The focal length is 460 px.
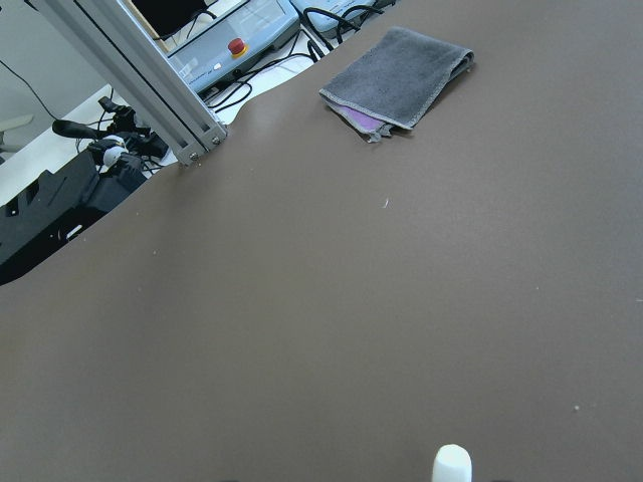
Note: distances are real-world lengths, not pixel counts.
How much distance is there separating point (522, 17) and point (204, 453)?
1.615 feet

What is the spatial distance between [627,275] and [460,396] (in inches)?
5.05

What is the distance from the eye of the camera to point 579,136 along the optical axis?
359 mm

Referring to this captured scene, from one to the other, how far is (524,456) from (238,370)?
0.216m

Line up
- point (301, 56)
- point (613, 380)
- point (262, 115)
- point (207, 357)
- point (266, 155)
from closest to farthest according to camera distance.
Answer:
point (613, 380) < point (207, 357) < point (266, 155) < point (262, 115) < point (301, 56)

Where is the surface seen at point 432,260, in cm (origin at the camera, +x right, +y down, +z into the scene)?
(8.4, 1.6, 35.5)

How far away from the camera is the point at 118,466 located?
1.232 ft

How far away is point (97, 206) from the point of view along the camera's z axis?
2.033ft

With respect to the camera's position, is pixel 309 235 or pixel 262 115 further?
pixel 262 115

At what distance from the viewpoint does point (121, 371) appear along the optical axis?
1.420ft

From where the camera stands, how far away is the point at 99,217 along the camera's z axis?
631 mm

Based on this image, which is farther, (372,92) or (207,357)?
(372,92)

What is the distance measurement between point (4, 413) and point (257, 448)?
31.3 centimetres

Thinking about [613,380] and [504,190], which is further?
[504,190]

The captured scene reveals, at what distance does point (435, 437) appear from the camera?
0.938 ft

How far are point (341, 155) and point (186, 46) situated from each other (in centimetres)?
74.7

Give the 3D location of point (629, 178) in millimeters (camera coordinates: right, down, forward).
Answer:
(214, -43, 323)

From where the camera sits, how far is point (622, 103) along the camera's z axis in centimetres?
35.8

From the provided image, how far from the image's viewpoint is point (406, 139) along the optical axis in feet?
1.441

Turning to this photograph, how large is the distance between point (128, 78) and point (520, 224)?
0.405 meters

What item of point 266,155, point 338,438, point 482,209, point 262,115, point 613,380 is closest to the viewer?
point 613,380

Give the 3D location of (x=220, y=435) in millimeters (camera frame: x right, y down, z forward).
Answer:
(-77, 148, 351)

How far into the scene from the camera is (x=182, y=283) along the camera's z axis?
1.517 feet
